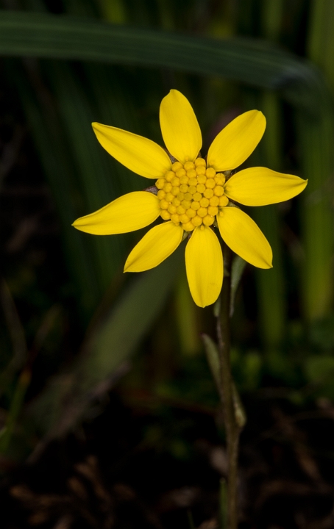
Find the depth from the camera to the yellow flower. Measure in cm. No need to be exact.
Close to 9 centimetres.

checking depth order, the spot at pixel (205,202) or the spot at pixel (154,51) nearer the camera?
The spot at pixel (205,202), I think.

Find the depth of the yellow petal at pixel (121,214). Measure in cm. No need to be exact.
The camera is 9 centimetres from the yellow petal at pixel (121,214).

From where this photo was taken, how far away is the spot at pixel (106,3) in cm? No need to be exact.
It's about 14 centimetres away.

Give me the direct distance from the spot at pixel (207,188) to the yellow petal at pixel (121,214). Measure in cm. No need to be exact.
It comes to 1 centimetre.

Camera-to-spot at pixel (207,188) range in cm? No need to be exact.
Maybe 9 centimetres.

